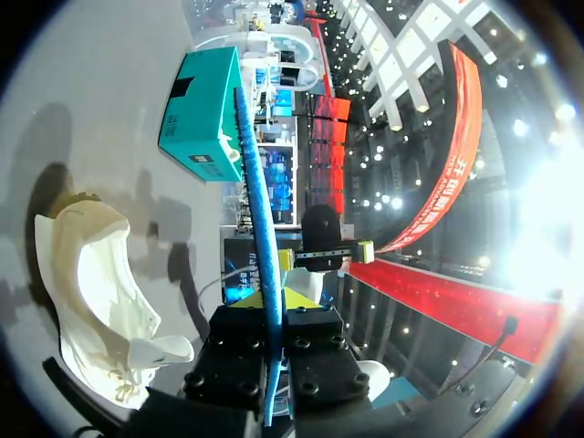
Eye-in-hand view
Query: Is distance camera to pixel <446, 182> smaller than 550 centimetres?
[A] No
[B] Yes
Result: [B] Yes
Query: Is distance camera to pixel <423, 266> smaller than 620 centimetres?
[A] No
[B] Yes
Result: [B] Yes
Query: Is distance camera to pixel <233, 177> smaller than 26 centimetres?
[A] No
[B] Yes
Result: [A] No
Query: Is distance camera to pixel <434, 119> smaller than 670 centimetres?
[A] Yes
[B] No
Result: [A] Yes
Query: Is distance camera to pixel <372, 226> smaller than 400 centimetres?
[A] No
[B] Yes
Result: [A] No
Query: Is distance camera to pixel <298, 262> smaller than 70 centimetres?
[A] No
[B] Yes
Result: [B] Yes
